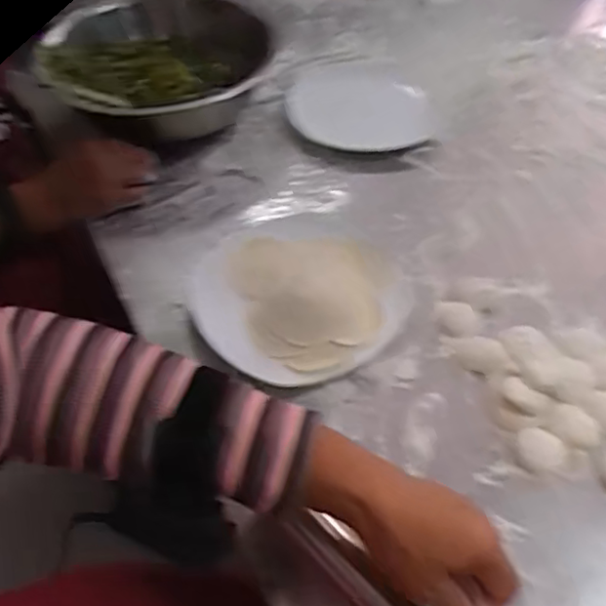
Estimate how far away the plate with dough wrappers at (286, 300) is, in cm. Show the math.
Edge pixels: (187, 300), (412, 300)
Actual size: about 20.5 cm
Size in the image = 412 - 187 = 225 px
Focal length: about 650 px
Distance = focal length * actual size / size in the image = 650 * 20.5 / 225 = 59.2 cm
